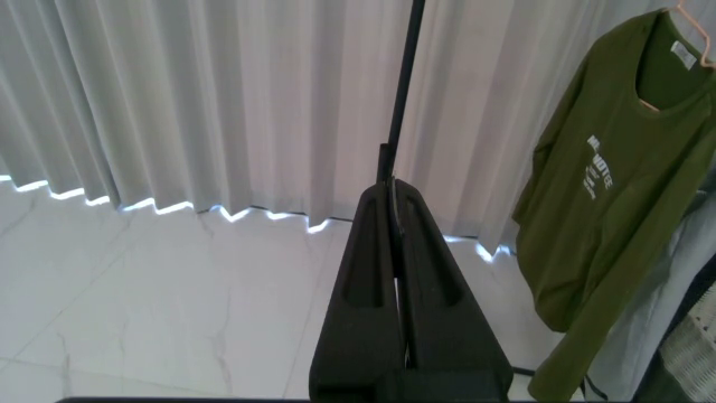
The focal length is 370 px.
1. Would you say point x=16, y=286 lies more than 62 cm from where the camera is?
yes
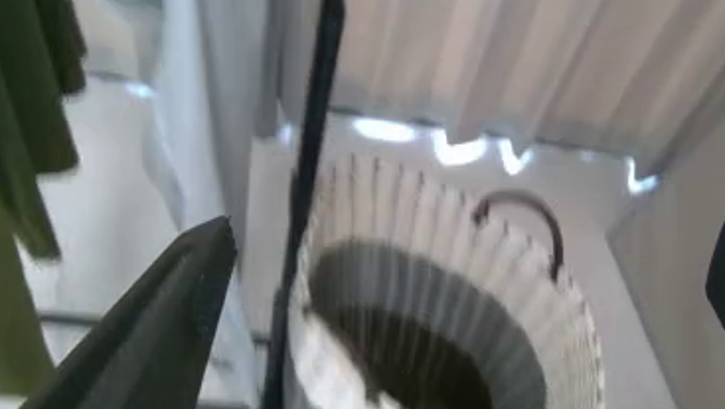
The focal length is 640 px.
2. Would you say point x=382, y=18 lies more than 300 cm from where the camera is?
no
